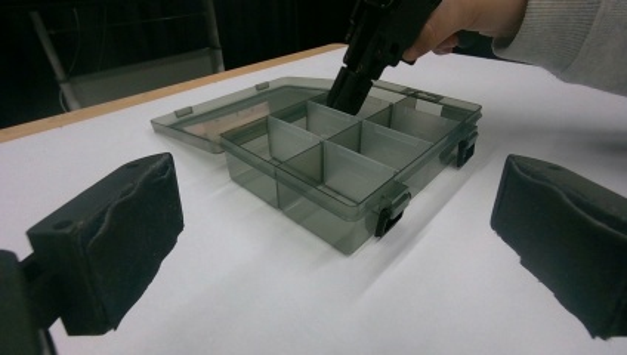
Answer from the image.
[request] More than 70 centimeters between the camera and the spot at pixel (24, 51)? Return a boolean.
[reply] true
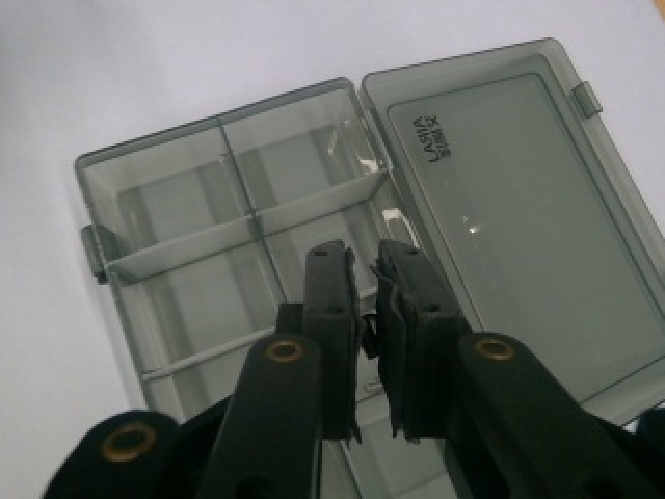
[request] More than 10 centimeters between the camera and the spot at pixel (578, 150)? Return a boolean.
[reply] true
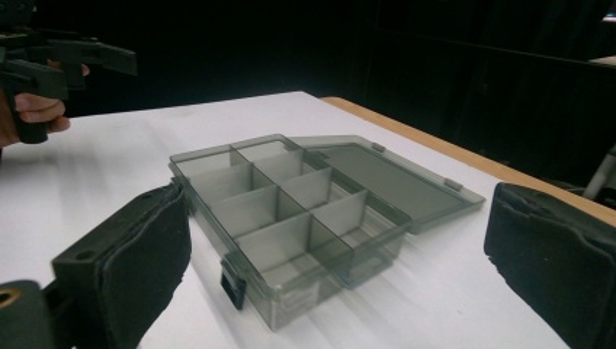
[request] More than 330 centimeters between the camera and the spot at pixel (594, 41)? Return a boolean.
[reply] false
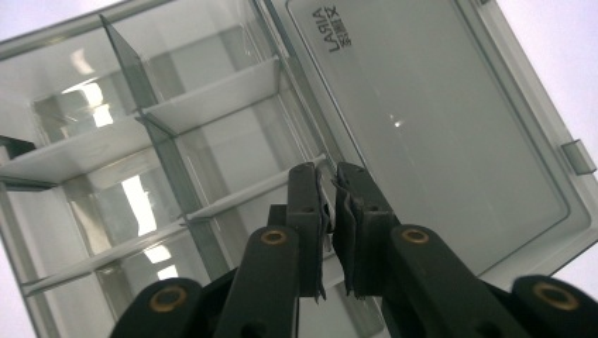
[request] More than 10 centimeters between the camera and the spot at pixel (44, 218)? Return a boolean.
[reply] true
